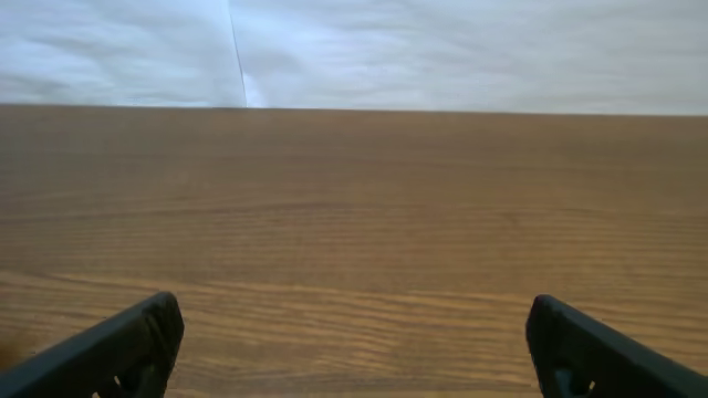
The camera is 240 mm above the work surface.
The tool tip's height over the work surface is 156 mm.
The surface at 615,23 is 137 mm above the work surface.
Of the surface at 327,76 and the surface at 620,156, the surface at 327,76 is higher.
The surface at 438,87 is 41 mm above the work surface.
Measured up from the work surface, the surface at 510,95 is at 30 mm.
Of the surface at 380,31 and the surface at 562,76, the surface at 380,31 is higher.
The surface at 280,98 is 18 mm above the work surface.
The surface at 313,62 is 78 mm above the work surface.
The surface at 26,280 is 0 mm above the work surface.
